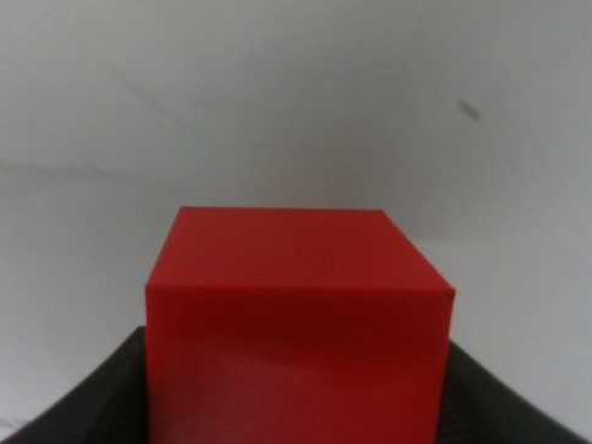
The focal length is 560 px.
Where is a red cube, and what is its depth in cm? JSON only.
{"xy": [299, 313], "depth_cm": 9.5}
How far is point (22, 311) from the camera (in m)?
0.190
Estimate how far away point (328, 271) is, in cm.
10.2
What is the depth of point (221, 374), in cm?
9.6
